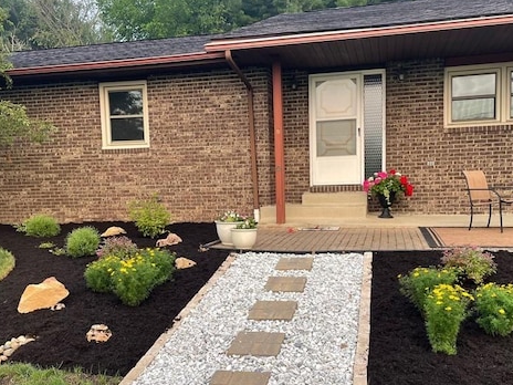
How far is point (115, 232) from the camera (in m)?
7.496
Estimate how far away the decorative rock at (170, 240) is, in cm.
655.9
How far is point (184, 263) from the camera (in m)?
5.535
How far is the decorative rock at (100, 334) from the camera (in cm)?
413.3
